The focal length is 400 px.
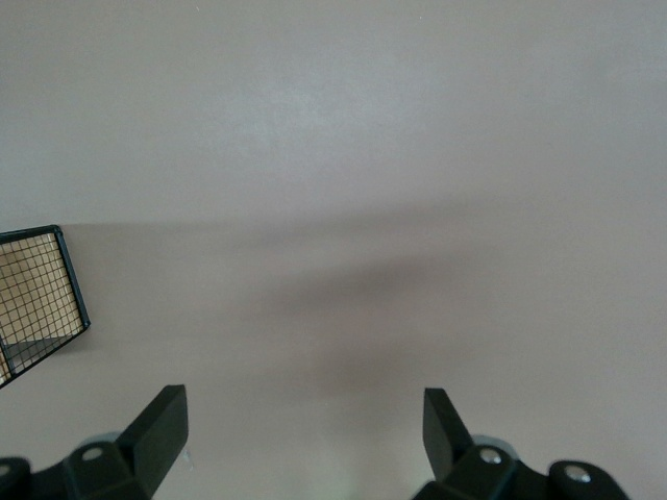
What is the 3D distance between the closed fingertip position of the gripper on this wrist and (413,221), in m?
0.438

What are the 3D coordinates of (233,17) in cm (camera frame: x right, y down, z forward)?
(-13.0, -29.9, 51.0)

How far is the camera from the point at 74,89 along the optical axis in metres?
0.526

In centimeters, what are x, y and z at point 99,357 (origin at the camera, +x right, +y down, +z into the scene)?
(-36.3, 16.3, 61.3)

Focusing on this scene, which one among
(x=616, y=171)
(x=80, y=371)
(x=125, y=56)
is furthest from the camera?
(x=80, y=371)

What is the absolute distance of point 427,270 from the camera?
23.20 inches

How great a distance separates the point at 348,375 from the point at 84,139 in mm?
505

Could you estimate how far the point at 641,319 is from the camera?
0.612 meters

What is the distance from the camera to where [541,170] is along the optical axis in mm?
559

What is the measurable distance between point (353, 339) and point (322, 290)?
0.299ft

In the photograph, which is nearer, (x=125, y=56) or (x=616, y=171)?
(x=125, y=56)

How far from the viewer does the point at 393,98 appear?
535 millimetres

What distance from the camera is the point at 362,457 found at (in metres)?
0.660

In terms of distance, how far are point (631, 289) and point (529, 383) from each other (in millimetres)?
208

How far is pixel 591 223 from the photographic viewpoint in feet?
1.893

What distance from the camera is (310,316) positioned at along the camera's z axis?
1.976 feet

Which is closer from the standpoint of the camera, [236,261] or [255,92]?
[255,92]

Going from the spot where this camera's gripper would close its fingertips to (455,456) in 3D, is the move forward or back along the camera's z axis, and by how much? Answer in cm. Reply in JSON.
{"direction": "back", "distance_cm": 5.0}

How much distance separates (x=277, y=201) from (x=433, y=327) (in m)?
0.297

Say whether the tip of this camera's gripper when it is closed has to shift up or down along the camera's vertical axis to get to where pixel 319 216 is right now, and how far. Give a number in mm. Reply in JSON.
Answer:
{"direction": "up", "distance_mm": 110}

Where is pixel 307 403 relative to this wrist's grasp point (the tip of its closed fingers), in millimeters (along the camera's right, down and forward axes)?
(-34, 181, 472)

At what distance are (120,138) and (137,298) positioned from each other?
22.9 centimetres

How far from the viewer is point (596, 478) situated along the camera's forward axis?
0.307 feet

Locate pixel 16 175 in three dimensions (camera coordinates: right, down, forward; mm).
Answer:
(-440, -105, 549)

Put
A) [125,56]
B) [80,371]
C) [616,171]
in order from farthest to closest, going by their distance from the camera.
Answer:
[80,371] → [616,171] → [125,56]

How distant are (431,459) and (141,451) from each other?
0.094 metres
